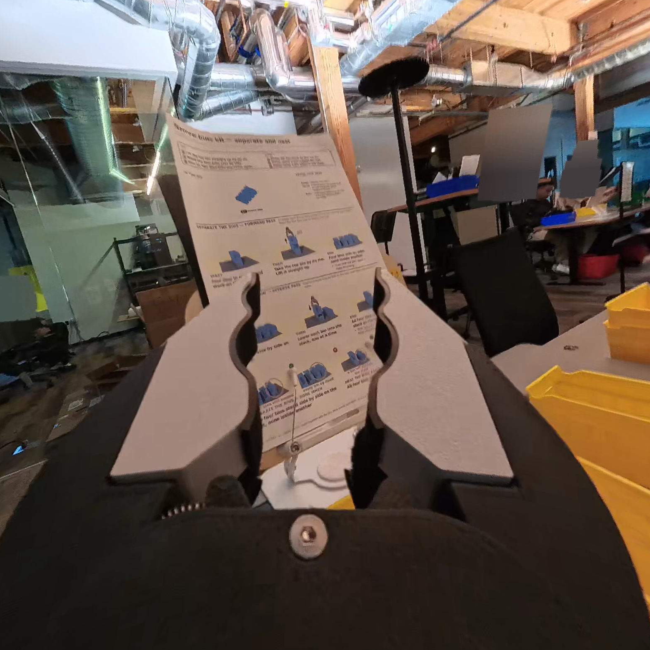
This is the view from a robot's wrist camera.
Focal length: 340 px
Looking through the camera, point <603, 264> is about 392 centimetres away.
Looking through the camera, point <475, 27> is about 370 centimetres away.
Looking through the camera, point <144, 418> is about 7 centimetres away.
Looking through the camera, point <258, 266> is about 45 centimetres away.
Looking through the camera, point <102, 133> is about 386 centimetres away.
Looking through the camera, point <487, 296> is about 110 centimetres away.
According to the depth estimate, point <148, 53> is 213 centimetres from the camera.
